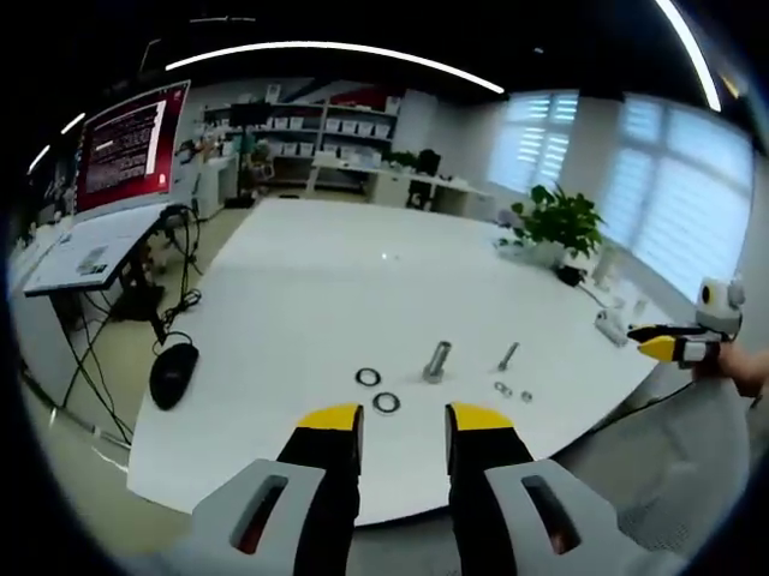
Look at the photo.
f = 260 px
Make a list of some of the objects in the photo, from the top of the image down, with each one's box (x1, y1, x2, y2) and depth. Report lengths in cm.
- white storage bin: [274, 116, 288, 130], 384.0 cm
- white storage bin: [341, 120, 358, 134], 423.5 cm
- white storage bin: [358, 121, 374, 137], 433.7 cm
- white storage bin: [375, 124, 389, 139], 440.8 cm
- white storage bin: [282, 143, 298, 156], 417.1 cm
- black office chair: [406, 150, 441, 210], 397.4 cm
- green potted plant: [511, 185, 602, 266], 82.8 cm
- large metal bolt: [422, 341, 452, 384], 35.1 cm

